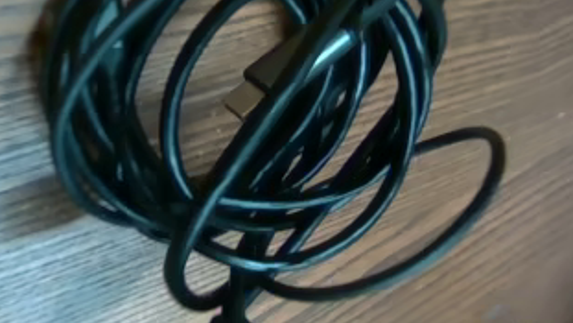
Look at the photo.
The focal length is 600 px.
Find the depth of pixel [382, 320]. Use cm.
29.7 centimeters.
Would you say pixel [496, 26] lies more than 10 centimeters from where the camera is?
Yes.
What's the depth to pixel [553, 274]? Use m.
0.379 meters.
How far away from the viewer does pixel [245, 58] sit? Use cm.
18.9 centimeters.
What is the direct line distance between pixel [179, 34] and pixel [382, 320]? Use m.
0.185 meters.
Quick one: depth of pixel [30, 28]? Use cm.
14.7 centimeters.
